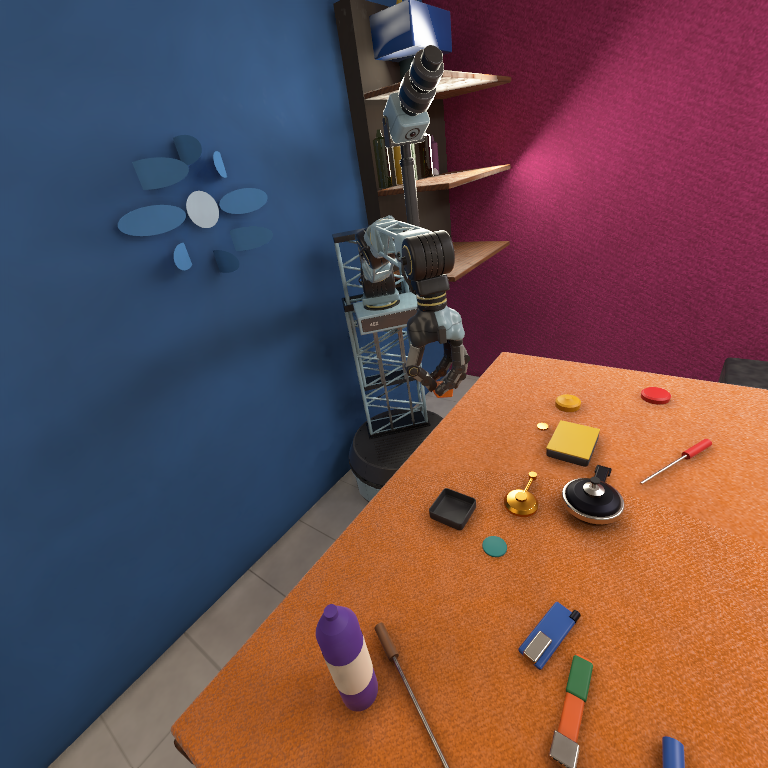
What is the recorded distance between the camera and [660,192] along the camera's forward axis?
6.427 feet

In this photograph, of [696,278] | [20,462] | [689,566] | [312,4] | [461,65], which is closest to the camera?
[689,566]

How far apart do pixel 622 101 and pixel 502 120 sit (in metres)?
0.588

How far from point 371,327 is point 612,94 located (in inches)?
64.64

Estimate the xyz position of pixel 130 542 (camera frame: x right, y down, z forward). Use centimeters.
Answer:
(-91.8, 57.4, 142.8)

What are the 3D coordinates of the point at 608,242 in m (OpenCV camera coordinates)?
(1.247, -0.786, 2.190)

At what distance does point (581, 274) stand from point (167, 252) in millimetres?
2171

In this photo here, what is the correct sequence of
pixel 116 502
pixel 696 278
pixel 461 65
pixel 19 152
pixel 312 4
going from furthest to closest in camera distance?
pixel 461 65 → pixel 696 278 → pixel 312 4 → pixel 116 502 → pixel 19 152

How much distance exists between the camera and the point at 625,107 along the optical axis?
188.3 cm

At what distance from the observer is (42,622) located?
4.107 ft

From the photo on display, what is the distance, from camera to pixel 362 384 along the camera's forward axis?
2004 mm

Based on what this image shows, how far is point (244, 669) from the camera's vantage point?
0.824 meters

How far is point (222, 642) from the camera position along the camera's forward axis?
162.3 centimetres

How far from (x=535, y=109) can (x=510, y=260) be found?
802mm

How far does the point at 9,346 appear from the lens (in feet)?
3.504

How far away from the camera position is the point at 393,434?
216.6 cm

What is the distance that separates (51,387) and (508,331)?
2.514 m

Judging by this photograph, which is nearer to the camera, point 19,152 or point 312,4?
point 19,152

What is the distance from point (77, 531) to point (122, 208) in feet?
3.418

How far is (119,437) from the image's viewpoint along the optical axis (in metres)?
1.333

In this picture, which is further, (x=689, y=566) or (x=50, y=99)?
(x=50, y=99)

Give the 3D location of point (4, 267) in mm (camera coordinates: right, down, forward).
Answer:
(-993, -305, 1032)
